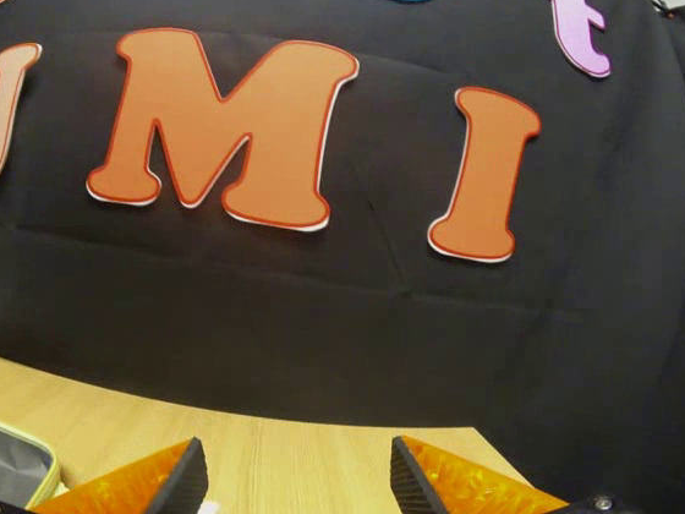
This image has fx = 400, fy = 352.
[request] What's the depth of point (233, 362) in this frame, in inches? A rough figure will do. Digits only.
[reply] 22
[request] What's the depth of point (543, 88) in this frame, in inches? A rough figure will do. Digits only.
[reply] 22
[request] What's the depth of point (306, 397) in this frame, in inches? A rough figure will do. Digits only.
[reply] 23
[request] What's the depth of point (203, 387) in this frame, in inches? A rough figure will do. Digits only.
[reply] 22
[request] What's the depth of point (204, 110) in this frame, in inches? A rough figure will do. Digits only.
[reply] 19
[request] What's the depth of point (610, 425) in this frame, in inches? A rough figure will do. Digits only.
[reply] 27
